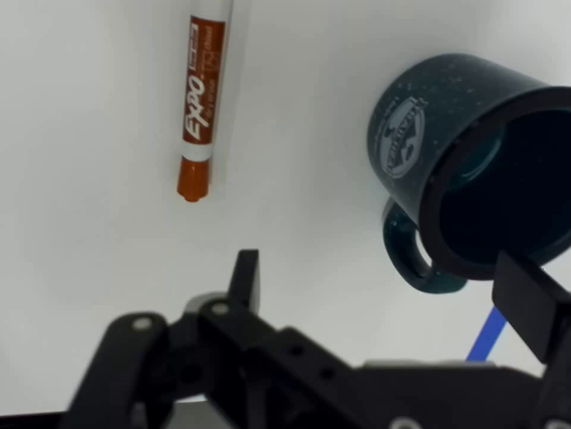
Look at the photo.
Operator: Which is closest to the camera between the spot at pixel (348,189) and the spot at pixel (15,31)?
Robot: spot at pixel (15,31)
Operator: Which is closest to the camera between the spot at pixel (560,291) and the spot at pixel (347,136)?
Robot: spot at pixel (560,291)
Operator: Where along the depth axis is the spot at pixel (59,263), counting from the camera (cm)?
Robot: 28.7
